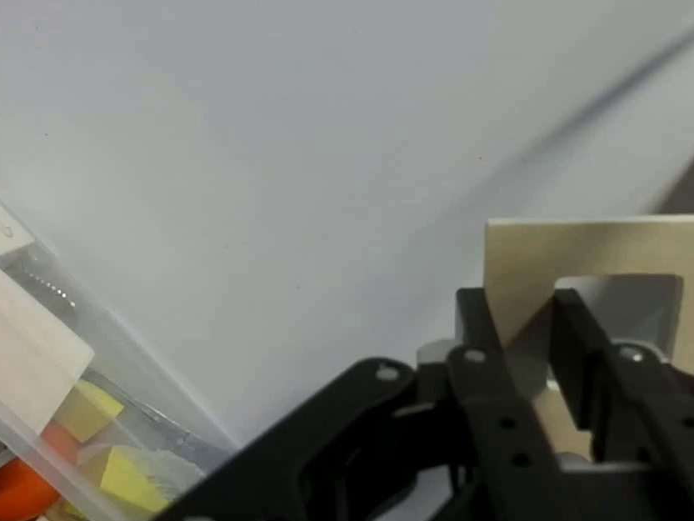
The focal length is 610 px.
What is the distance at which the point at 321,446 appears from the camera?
0.330 feet

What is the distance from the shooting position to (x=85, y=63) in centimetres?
27.9

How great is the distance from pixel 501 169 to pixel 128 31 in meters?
0.173

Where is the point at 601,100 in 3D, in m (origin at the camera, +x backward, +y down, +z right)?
(-0.261, -0.071, 0.113)

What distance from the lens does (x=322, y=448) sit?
0.327 ft

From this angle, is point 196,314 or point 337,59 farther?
point 196,314

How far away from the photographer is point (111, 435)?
0.333 meters

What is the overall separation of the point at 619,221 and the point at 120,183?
0.230 metres

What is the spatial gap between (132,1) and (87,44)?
28 millimetres

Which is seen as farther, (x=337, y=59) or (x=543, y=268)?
(x=337, y=59)

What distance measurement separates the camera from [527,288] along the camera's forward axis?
0.157 meters

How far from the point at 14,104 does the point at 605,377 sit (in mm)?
276

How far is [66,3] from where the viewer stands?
271mm

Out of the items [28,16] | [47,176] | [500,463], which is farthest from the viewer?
[47,176]

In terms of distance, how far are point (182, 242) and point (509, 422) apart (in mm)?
236

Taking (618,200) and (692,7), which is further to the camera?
(618,200)

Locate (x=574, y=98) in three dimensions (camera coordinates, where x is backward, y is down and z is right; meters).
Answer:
(-0.262, -0.072, 0.101)

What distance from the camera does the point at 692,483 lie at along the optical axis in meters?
0.079

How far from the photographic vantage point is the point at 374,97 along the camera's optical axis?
27.1cm

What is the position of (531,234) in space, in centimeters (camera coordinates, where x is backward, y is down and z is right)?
(-15.2, -0.7, 4.7)

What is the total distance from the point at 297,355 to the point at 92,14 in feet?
0.594

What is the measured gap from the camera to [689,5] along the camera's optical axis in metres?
0.244

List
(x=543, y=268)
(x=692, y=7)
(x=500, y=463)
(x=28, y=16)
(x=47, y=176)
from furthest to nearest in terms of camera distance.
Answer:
(x=47, y=176)
(x=28, y=16)
(x=692, y=7)
(x=543, y=268)
(x=500, y=463)
